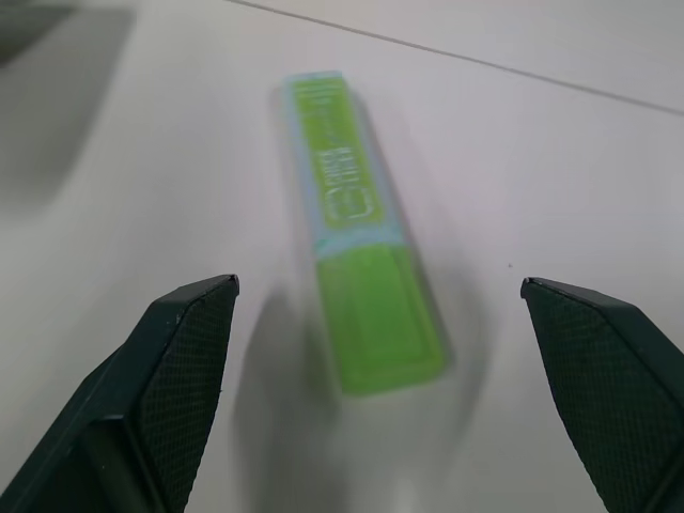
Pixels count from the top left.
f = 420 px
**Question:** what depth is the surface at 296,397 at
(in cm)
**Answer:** Approximately 10.5 cm.

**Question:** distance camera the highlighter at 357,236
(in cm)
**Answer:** Its depth is about 11.4 cm.

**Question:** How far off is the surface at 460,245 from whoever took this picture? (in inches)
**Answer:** It's about 5.3 in away.

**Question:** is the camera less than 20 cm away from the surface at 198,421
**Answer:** Yes

